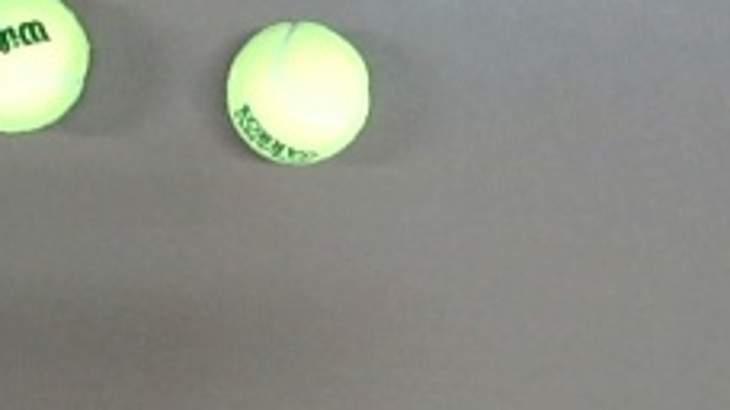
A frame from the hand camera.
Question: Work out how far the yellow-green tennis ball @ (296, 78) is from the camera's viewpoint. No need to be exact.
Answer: ~56 centimeters.

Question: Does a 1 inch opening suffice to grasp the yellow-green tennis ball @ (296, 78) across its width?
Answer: No.

